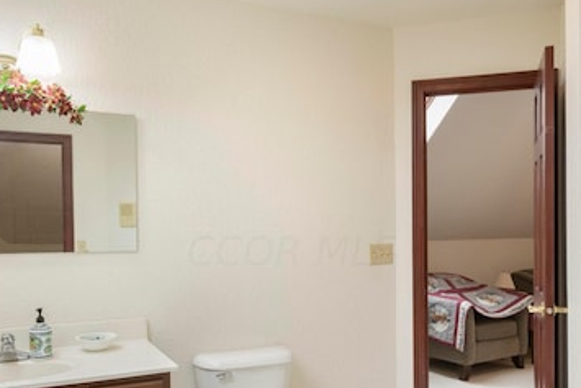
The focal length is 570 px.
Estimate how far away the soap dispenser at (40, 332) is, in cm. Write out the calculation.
Edges: (40, 307), (40, 358)
Real size ≈ 20.4 cm
Size in pixels = 358 − 307 = 51 px
Depth = focal length × real size ÷ size in pixels = 570 × 20.4 ÷ 51 = 228.0 cm
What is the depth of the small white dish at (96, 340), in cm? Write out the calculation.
Edges: (76, 340), (117, 339)
Real size ≈ 17.0 cm
Size in pixels = √((117 − 76)² + (340 − 339)²) = 41 px
Depth = focal length × real size ÷ size in pixels = 570 × 17.0 ÷ 41 = 236.3 cm
